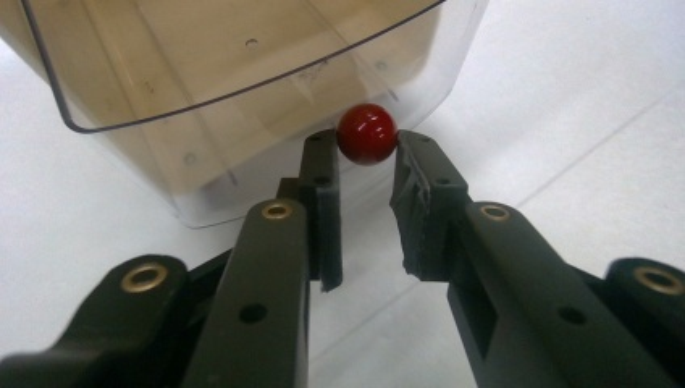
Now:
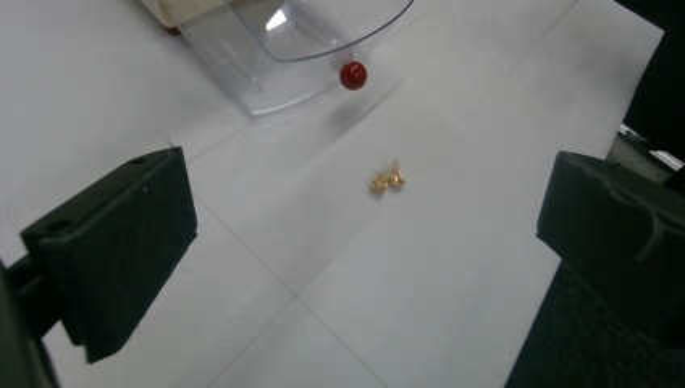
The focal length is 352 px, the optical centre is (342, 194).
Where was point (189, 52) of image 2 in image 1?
[217, 222]
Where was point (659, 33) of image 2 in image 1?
out of view
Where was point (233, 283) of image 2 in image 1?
out of view
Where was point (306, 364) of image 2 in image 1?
out of view
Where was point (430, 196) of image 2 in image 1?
out of view
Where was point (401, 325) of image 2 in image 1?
out of view
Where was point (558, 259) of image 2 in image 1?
out of view
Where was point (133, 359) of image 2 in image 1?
out of view
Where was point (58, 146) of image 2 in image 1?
out of view
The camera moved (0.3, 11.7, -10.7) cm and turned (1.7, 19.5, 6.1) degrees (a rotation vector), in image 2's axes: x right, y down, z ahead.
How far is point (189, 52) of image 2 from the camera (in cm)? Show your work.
In image 1: (217, 222)
Lens distortion: small
With the camera's turn undone = (217, 222) rotated by (-1.7, -19.5, -6.1) degrees = (61, 263)
Parallax in y = 263 - 52 = 211 px
Pixels from centre = 263 - 194 = 69 px
Depth = (focal length × move down - pixels from centre × move ahead) / parallax = (352 × 11.7 - 69 × (-10.7)) / 211 = (4118.4 - (-738.3)) / 211 = 4856.7 / 211 = 23.0 cm
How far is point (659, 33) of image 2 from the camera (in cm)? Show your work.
In image 1: out of view, so can't triangulate
Estimated depth ≈ 43.7 cm
